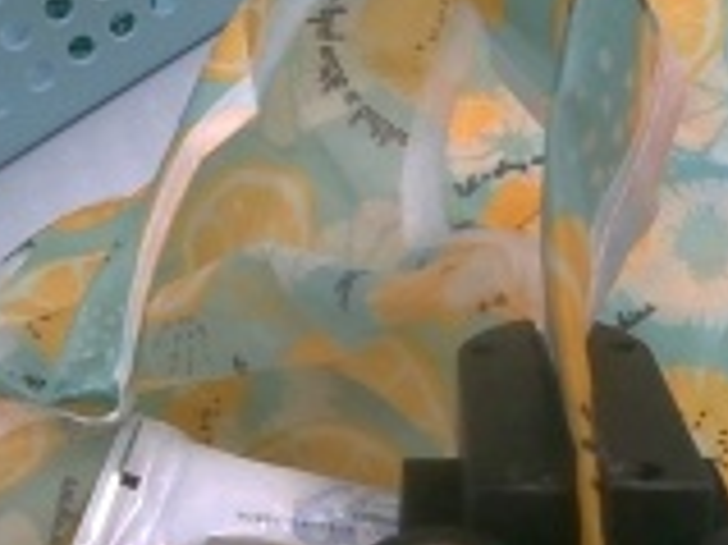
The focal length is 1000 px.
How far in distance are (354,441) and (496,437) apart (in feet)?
0.442

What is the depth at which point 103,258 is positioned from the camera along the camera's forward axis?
24.8 centimetres

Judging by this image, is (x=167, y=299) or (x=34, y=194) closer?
(x=167, y=299)

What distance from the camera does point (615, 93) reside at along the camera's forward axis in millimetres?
100

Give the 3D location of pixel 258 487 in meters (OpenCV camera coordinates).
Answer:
(-0.022, 0.046, 0.211)

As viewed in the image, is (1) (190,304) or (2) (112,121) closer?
(1) (190,304)

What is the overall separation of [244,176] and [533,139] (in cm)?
11.2

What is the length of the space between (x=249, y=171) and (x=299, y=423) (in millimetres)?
59

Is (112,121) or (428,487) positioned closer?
(428,487)

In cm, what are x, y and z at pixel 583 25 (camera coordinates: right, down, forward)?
(2.3, -2.6, 10.4)

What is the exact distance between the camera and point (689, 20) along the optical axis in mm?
285

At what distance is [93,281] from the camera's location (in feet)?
0.749

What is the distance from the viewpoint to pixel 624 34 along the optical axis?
0.327 ft

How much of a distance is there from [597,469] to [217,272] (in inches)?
5.35

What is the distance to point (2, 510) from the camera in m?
0.221

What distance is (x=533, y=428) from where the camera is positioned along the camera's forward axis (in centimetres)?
8.6

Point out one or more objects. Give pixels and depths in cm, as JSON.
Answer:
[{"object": "white tube", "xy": [222, 506], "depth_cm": 21.2}]

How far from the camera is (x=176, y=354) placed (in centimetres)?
21.6
